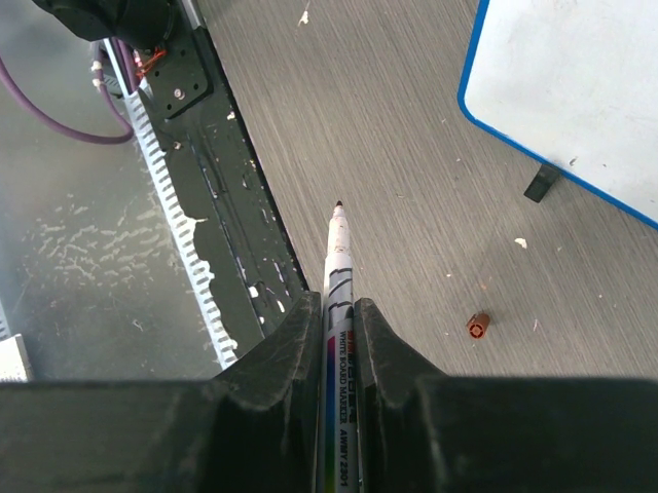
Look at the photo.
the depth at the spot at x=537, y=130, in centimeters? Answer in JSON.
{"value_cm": 29.0}
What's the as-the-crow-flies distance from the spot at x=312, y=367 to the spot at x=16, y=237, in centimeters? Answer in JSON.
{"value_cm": 67.2}
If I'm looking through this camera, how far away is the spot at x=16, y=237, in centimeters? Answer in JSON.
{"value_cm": 61.8}
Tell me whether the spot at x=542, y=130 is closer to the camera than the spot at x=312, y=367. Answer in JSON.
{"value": false}
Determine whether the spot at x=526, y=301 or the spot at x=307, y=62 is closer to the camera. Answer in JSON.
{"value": "spot at x=526, y=301"}
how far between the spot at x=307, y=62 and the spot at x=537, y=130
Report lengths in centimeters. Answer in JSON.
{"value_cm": 22.2}
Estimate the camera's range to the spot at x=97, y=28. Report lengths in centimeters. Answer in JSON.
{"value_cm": 40.4}
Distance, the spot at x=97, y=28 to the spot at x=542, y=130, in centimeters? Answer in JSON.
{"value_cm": 38.5}
